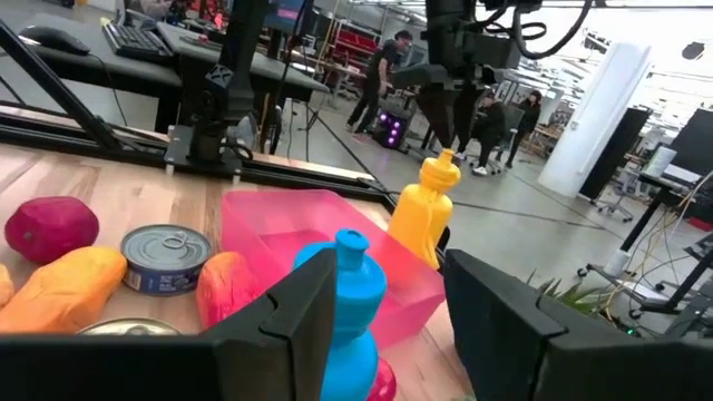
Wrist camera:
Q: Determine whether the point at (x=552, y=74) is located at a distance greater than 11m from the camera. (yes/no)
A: No.
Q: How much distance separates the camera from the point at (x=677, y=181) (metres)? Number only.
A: 2.61
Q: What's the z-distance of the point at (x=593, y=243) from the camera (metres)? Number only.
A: 4.12
